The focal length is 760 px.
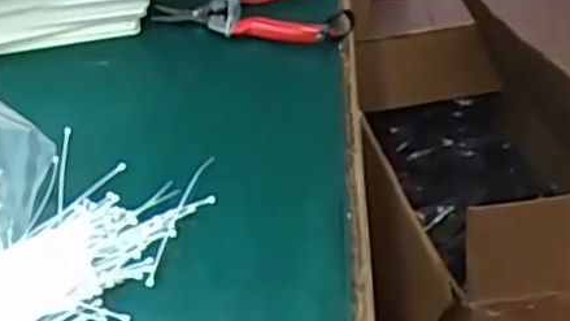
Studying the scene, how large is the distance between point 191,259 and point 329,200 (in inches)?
4.85

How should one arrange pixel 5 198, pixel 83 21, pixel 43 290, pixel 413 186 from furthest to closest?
pixel 413 186 > pixel 83 21 > pixel 5 198 > pixel 43 290

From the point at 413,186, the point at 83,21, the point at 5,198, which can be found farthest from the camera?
the point at 413,186

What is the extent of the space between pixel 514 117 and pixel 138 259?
1.047 metres

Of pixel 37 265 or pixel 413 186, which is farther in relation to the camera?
pixel 413 186

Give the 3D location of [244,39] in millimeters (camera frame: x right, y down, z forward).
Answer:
(-35, -106, 660)

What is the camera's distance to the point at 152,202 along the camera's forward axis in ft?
1.753

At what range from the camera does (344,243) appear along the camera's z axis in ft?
1.739

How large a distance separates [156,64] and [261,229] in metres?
0.200

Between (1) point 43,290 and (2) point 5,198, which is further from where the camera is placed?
(2) point 5,198

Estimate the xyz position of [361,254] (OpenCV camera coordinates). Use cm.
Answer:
(5.0, 6.1, 50.2)

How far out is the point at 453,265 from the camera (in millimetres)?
1315

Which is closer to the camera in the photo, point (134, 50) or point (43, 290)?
point (43, 290)

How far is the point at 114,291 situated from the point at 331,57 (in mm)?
294

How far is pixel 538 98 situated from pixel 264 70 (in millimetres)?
789

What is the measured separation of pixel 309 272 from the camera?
50.6cm

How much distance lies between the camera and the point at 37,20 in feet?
2.077

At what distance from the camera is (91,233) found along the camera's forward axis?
0.506 m

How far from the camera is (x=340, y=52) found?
2.140ft

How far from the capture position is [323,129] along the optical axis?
618 mm

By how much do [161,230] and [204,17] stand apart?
239 millimetres

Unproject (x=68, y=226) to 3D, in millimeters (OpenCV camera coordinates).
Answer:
(-147, 45, 511)

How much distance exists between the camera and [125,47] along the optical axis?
0.660 metres
